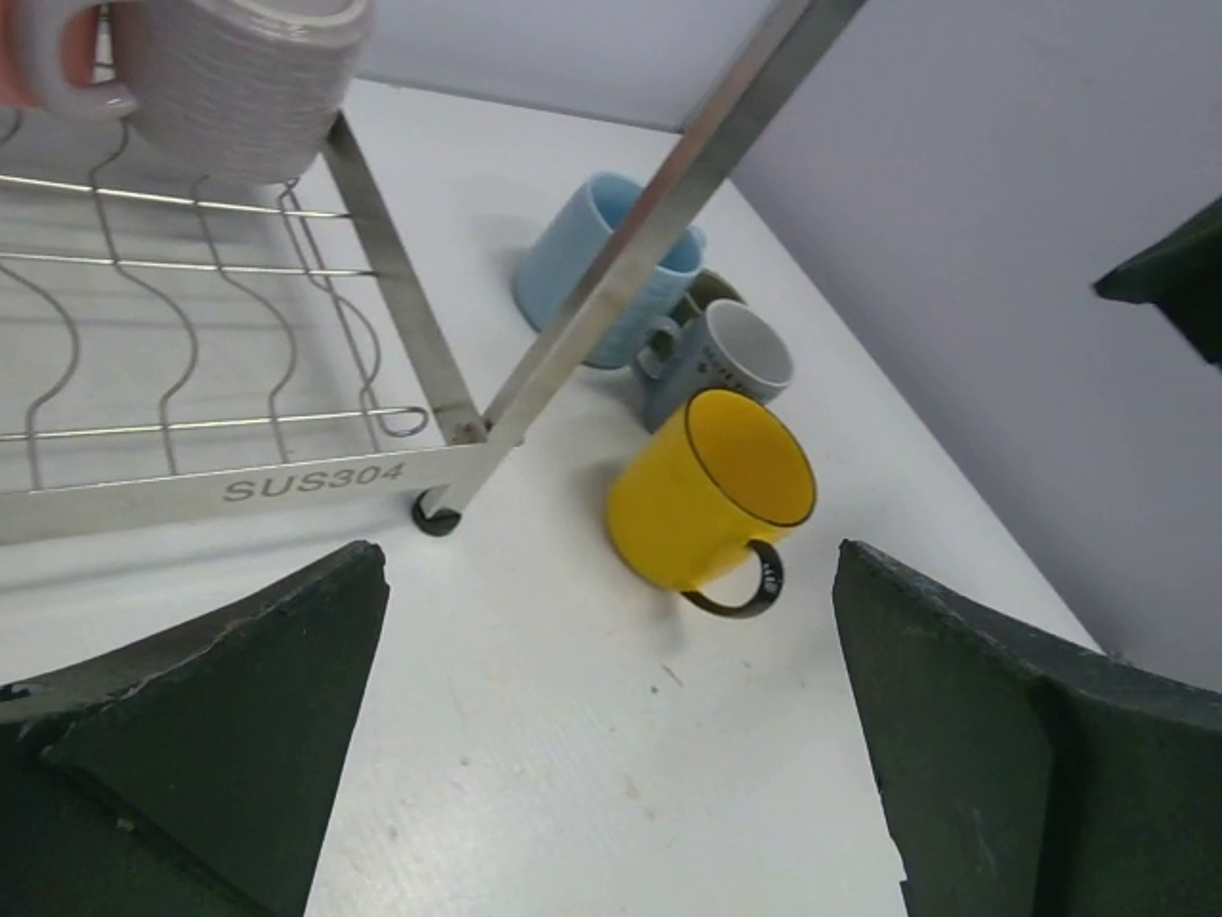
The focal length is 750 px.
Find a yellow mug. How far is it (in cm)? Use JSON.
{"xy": [707, 476], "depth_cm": 36.0}
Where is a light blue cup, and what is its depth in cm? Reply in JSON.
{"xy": [569, 243], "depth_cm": 45.6}
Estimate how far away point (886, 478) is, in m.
0.645
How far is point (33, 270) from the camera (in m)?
0.317
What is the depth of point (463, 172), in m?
0.545
